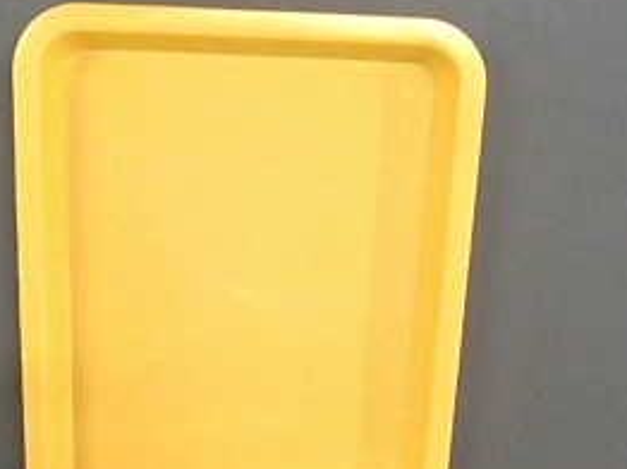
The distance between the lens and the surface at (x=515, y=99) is 57.6cm.
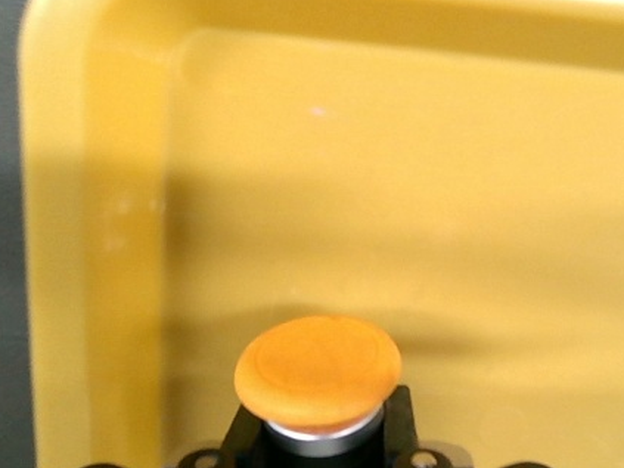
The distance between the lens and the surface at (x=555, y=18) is 12.9cm.
